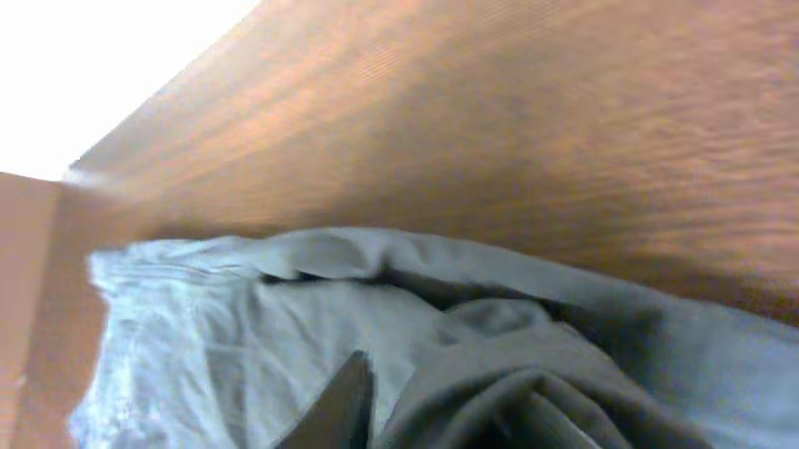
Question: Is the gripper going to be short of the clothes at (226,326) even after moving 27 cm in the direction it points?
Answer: no

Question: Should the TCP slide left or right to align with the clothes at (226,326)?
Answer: left

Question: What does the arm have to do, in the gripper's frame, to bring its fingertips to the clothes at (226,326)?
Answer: 10.9 cm to the left / 9.7 cm down / 13.5 cm forward

